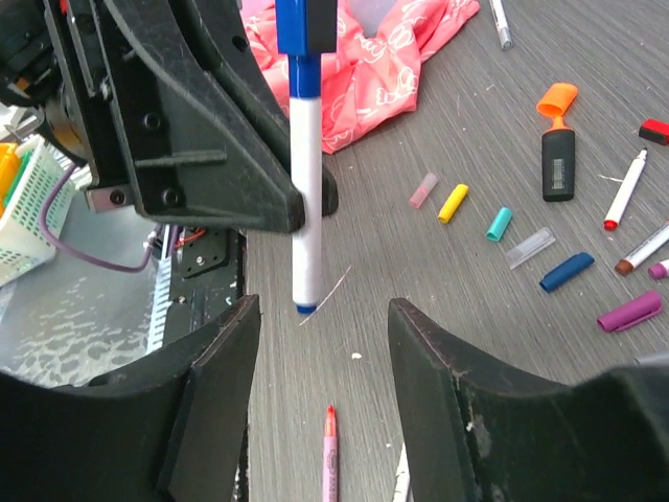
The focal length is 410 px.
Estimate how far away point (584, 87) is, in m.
0.413
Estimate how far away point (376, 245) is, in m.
0.422
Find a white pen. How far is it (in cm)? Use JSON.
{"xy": [614, 214], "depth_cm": 32.6}
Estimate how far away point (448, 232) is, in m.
0.393
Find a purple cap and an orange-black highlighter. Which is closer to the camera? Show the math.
Purple cap: pixel (646, 305), depth: about 28.1 cm
Orange-black highlighter: pixel (558, 140), depth: about 37.4 cm
Comparison: 28.1 < 37.4
Closer: purple cap
